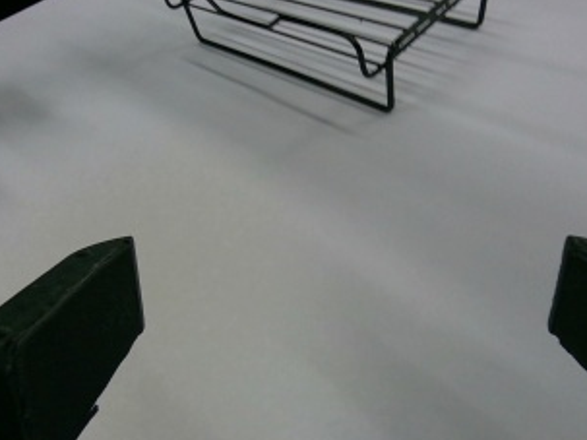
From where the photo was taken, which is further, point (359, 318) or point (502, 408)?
point (359, 318)

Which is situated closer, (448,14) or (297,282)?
(297,282)

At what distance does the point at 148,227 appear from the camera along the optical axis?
0.233 metres

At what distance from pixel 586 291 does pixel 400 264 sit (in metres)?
0.110

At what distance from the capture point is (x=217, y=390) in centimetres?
16.8

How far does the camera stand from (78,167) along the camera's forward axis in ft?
0.913

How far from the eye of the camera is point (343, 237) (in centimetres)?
20.3

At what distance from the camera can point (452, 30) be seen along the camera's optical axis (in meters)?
0.297

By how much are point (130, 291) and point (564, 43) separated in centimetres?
30.2

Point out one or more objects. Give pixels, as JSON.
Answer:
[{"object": "rack", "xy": [332, 37]}]

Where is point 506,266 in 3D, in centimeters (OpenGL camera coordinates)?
(9.1, -2.0, -17.7)

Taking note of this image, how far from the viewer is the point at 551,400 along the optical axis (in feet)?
0.468

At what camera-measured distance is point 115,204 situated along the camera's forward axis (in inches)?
9.81

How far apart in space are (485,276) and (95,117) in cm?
28.4

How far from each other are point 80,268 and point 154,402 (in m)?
0.115

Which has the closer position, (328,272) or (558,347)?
(558,347)

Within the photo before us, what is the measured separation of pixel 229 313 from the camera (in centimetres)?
18.9

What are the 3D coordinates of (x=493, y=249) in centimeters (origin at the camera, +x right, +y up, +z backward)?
(8.9, -1.3, -18.3)
